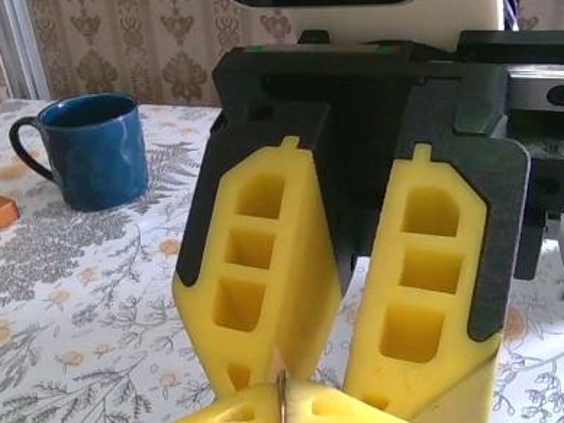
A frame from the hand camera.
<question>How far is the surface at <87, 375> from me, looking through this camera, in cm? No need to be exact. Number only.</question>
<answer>34</answer>
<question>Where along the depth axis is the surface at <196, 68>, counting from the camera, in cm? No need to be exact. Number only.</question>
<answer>77</answer>
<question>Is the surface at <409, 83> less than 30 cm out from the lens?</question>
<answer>yes</answer>
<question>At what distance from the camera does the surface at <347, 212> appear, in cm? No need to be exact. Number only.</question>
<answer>16</answer>
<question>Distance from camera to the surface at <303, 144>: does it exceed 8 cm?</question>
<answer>yes</answer>
